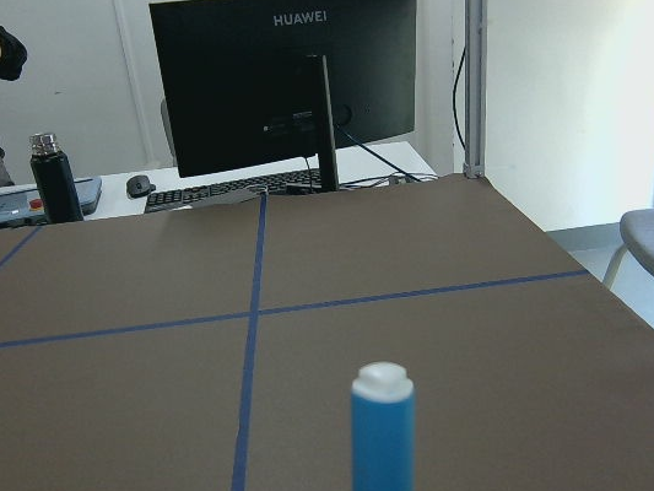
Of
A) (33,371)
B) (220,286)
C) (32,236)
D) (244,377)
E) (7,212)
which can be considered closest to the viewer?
(244,377)

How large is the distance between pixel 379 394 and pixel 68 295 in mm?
696

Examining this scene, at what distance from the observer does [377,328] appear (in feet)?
2.014

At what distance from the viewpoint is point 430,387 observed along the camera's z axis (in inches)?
20.38

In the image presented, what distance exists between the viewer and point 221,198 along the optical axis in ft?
3.886

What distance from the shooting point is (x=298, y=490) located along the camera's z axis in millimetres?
424

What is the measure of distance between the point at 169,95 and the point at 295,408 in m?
0.704

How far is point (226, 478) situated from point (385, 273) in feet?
1.164

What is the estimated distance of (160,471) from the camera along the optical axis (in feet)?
1.487

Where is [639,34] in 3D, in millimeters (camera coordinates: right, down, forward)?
(1283, -863, 2282)

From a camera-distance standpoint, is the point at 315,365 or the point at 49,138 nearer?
the point at 315,365

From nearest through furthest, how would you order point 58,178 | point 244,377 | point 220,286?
point 244,377 → point 220,286 → point 58,178

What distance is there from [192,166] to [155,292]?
41.6cm

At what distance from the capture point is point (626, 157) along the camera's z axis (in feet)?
8.215

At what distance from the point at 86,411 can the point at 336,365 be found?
23.7cm

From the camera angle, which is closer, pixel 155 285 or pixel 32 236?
pixel 155 285

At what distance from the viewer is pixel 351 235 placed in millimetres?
849

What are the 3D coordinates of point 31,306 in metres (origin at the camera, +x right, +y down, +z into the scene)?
(-0.379, 0.078, 0.731)

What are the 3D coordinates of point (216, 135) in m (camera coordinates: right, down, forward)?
(-0.212, -0.211, 1.082)

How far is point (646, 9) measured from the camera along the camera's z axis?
224.3cm

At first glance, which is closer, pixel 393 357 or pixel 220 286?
pixel 393 357

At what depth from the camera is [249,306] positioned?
681 millimetres

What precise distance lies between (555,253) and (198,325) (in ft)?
1.504
